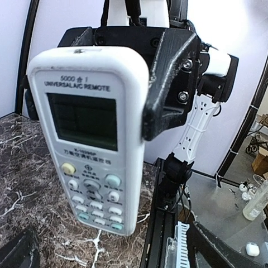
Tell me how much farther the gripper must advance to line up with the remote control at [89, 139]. Something like 11 millimeters.
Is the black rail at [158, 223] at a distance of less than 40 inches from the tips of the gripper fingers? Yes
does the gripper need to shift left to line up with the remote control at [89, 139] Yes
